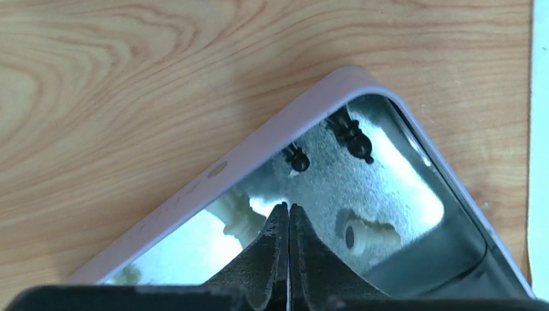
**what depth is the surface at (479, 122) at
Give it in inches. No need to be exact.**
6 in

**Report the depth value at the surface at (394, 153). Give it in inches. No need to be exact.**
7 in

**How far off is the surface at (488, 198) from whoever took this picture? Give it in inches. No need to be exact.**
7 in

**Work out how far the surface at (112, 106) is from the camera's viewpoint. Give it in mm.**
171 mm

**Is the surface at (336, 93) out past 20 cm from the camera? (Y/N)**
N

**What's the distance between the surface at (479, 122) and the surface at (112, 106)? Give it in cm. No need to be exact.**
15 cm

